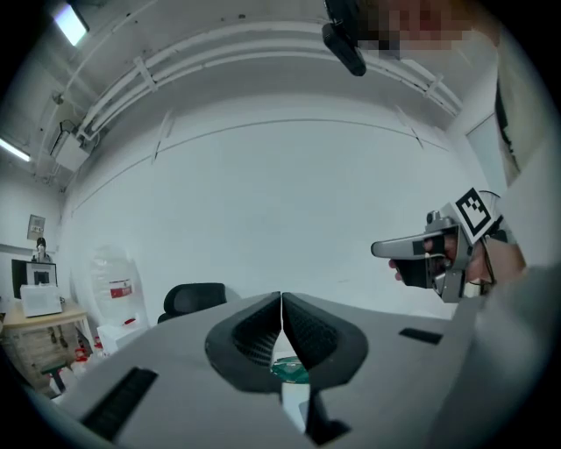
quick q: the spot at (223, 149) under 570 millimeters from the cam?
no
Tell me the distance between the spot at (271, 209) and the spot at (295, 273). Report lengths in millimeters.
approx 353 millimeters
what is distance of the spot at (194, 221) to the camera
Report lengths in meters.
Somewhere near 0.686 meters.
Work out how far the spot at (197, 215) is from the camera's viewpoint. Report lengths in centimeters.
Somewhere near 69.3 centimeters.
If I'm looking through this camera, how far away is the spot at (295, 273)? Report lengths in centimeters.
I'd estimate 63.6 centimeters.
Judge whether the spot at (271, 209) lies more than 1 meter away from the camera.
no
